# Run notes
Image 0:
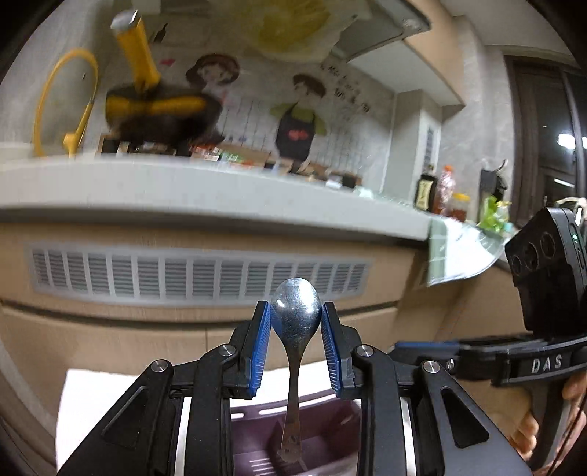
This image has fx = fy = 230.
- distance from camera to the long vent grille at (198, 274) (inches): 10.7
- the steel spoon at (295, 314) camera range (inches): 4.7
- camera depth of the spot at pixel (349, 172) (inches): 38.8
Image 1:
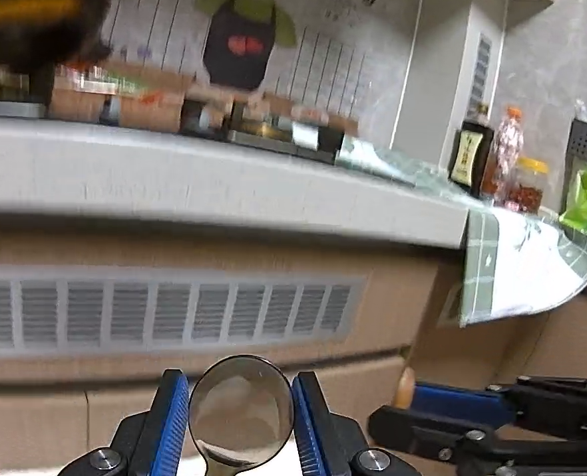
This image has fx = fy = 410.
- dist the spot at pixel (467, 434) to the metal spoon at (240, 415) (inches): 3.5
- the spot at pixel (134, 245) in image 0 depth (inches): 8.8
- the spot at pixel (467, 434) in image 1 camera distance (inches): 5.3
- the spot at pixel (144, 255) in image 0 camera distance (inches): 9.1
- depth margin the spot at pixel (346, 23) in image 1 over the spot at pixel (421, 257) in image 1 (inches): 18.3
